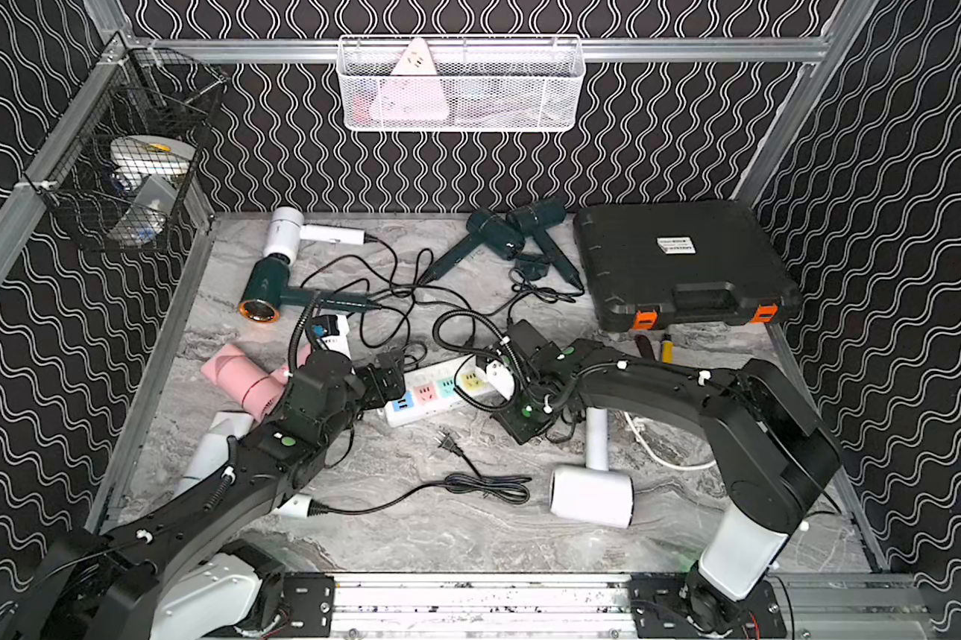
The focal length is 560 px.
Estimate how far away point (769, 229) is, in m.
1.133
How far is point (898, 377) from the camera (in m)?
0.806
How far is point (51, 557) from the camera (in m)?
0.428
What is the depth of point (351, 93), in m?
0.893
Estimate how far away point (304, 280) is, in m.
1.122
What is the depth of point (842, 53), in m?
0.934
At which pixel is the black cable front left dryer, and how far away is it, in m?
(509, 489), 0.853 m
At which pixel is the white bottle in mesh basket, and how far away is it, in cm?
(145, 220), 83.8 cm
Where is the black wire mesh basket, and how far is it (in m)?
(123, 168), 0.830 m
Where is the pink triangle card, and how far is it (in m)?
(414, 91), 0.885 m
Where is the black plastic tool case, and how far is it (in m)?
(649, 264), 1.069 m
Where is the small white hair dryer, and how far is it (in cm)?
(286, 231), 113.6 cm
